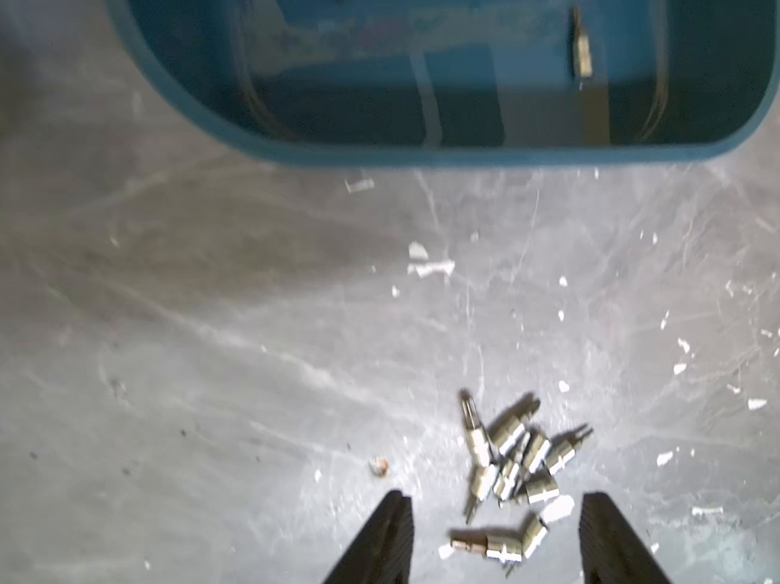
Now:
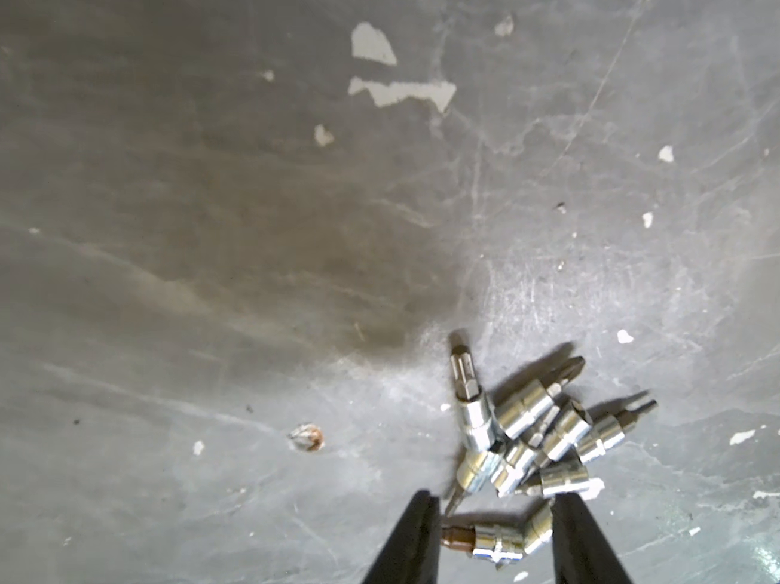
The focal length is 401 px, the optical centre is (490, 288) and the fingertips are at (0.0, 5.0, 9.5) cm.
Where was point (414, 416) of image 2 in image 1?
[442, 447]
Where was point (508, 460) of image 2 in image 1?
[503, 473]
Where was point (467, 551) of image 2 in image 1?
[482, 554]
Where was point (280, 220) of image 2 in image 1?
[374, 333]
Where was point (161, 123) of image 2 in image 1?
[326, 293]
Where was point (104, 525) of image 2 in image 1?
[256, 537]
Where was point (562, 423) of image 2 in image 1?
[533, 445]
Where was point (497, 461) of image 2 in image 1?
[496, 473]
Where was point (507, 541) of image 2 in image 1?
[510, 546]
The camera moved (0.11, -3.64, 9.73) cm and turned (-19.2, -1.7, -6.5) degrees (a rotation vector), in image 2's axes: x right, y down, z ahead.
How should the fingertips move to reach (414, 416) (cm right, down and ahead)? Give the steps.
In image 1: (442, 447)
Lens distortion: small
Corrected for the turn = (442, 447) rotated by (19.2, 1.7, 6.5) degrees = (448, 300)
Disparity in y = 300 - 416 = -116 px
Pixels from centre = 300 - 288 = 12 px
Depth = (focal length × move down - pixels from centre × move ahead) / disparity = (401 × (-3.64) - 12 × 9.73) / (-116) = (-1459.64 - 116.76) / (-116) = -1576.4 / (-116) = 13.6 cm
Right of the camera ≈ -2.6 cm
Down from the camera ≈ 4.1 cm
From the fingertips = (right, down, depth) - fingertips = (-2.6, 4.1, 13.6) - (0.0, 5.0, 9.5) = (-2.6, -0.9, 4.1) cm
Would closing now pinch that exact spot? no
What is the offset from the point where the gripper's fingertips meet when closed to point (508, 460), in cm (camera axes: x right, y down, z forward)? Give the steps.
In image 1: (503, 473)
Lens distortion: small
Corrected for the turn = (503, 473) rotated by (19.2, 1.7, 6.5) degrees = (501, 328)
Disparity in y = 328 - 460 = -132 px
Pixels from centre = 328 - 288 = 40 px
Depth = (focal length × move down - pixels from centre × move ahead) / disparity = (401 × (-3.64) - 40 × 9.73) / (-132) = (-1459.64 - 389.2) / (-132) = -1848.84 / (-132) = 14.0 cm
Right of the camera ≈ 0.6 cm
Down from the camera ≈ 5.6 cm
From the fingertips = (right, down, depth) - fingertips = (0.6, 5.6, 14.0) - (0.0, 5.0, 9.5) = (0.6, 0.6, 4.5) cm
Would closing now pinch that exact spot? no
